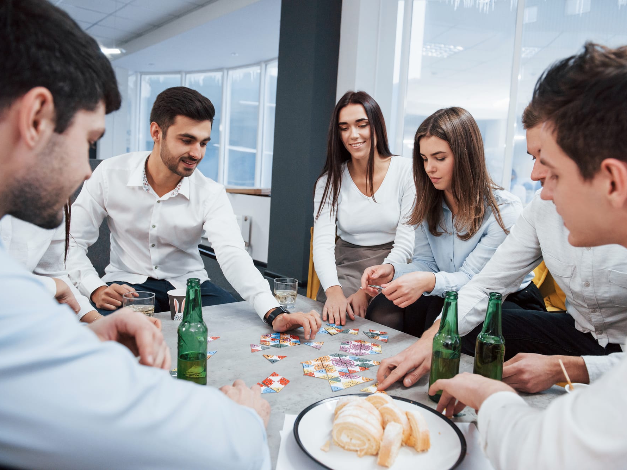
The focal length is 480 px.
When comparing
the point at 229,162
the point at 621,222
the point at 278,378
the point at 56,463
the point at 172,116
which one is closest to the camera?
the point at 56,463

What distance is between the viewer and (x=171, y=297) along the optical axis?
157 centimetres

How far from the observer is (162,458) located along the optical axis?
2.02 ft

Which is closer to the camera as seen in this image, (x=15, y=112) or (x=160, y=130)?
(x=15, y=112)

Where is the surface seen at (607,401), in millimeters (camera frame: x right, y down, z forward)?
(393, 223, 628)

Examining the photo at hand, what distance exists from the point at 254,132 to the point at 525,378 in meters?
8.37

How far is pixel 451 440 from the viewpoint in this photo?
2.91ft

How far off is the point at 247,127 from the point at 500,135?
6.11 m

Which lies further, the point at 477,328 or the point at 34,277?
the point at 477,328

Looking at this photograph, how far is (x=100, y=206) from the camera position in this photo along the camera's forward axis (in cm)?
245

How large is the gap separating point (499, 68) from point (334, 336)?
3284 mm

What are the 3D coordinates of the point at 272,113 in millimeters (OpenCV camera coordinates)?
(-727, -2188, 8611)

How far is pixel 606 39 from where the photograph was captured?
127 inches

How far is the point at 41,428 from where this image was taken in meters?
0.55

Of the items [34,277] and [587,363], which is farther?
[587,363]

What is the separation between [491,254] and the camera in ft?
7.05

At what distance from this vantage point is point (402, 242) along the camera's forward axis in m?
2.55

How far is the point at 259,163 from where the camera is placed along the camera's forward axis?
29.0 ft

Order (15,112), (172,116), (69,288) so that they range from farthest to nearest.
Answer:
(172,116)
(69,288)
(15,112)

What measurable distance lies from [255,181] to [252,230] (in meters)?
3.12

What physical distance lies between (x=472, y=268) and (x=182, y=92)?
5.30 ft

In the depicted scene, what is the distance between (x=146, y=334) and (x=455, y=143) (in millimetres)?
1691

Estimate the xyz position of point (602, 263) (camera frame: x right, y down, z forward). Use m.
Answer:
(0.96, 0.10, 1.56)
